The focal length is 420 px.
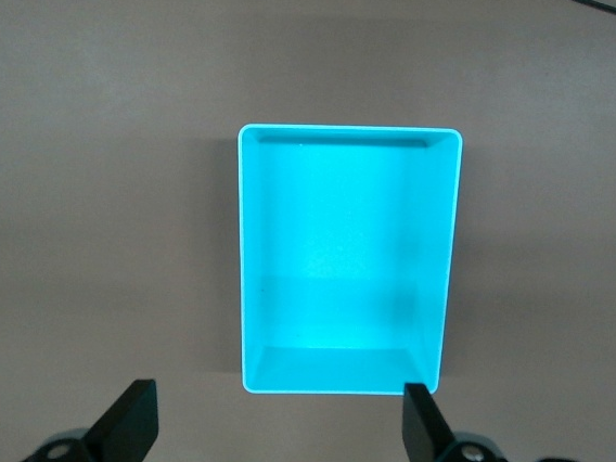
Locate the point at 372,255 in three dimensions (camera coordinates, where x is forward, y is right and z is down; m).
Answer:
(0.558, 0.086, 0.033)

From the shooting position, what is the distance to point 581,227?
21.89 inches

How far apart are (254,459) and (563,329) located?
0.489 meters

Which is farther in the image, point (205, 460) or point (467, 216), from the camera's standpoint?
point (205, 460)

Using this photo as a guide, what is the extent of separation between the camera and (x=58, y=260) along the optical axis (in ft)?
1.868

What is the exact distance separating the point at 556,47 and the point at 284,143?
357mm

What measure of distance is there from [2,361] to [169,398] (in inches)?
9.60

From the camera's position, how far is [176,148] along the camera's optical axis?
541 millimetres

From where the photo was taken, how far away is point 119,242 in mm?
564

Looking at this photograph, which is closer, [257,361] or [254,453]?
[257,361]

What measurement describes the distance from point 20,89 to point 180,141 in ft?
0.685

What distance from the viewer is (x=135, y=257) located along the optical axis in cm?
56.8

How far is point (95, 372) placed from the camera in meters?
0.600

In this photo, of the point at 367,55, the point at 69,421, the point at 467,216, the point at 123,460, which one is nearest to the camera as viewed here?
the point at 123,460

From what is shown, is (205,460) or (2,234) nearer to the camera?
(2,234)

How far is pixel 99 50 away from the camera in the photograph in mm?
519

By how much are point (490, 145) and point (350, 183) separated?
0.186 m

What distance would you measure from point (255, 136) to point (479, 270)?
346 mm

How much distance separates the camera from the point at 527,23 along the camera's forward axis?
510 millimetres

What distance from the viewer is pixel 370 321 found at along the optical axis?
1.886ft

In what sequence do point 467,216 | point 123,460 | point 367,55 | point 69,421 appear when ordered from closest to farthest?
point 123,460 < point 367,55 < point 467,216 < point 69,421

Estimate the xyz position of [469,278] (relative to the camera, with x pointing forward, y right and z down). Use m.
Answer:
(0.569, 0.220, 0.065)

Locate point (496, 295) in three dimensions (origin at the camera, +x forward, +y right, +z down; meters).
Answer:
(0.573, 0.260, 0.089)
